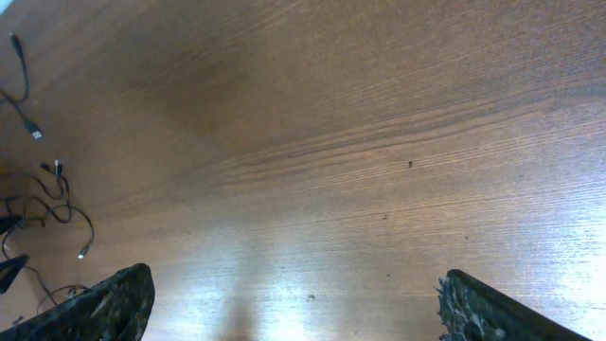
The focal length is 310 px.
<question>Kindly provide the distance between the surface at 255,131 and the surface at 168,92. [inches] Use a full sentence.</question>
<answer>The actual distance between the surface at 255,131 and the surface at 168,92 is close to 6.0 inches.</answer>
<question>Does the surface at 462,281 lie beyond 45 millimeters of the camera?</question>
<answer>yes</answer>
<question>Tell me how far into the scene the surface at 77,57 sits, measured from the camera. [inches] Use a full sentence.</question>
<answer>The surface at 77,57 appears at a camera distance of 20.0 inches.</answer>
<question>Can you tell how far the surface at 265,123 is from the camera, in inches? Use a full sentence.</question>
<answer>The distance between the lens and the surface at 265,123 is 15.3 inches.</answer>
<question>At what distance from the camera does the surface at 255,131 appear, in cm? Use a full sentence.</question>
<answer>Along the camera's viewing axis, the surface at 255,131 is 39.7 centimeters out.</answer>
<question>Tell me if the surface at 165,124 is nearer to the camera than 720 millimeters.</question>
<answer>yes</answer>
